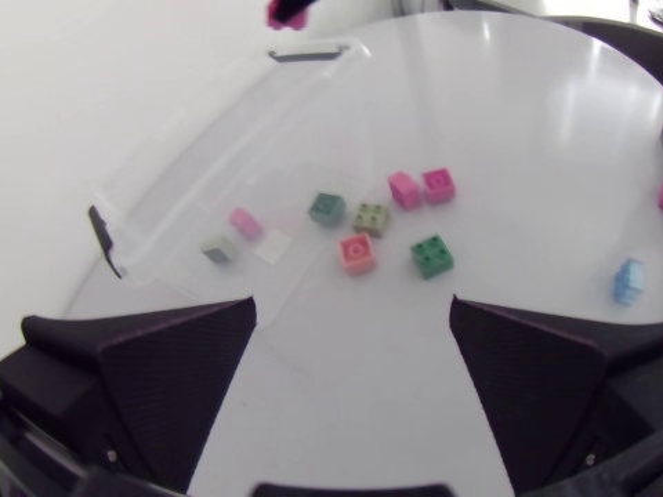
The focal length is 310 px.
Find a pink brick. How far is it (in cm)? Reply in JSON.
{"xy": [402, 185], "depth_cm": 33.5}
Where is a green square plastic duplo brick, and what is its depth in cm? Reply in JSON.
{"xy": [430, 253], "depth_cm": 28.8}
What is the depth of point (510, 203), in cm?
31.8
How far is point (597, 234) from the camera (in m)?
0.262
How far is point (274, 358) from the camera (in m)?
0.284
